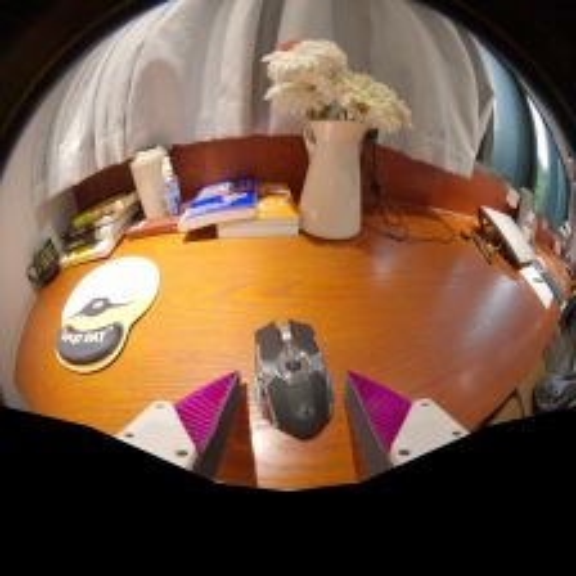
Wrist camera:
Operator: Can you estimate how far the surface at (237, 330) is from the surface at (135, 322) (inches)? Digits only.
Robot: 5.9
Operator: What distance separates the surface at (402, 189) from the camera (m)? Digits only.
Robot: 0.578
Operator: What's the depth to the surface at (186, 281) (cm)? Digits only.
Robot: 31.3
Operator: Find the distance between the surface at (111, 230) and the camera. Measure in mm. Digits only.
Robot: 364
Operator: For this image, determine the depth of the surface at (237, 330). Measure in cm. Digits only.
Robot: 25.2
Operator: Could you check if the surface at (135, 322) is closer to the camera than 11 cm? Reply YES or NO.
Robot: NO.
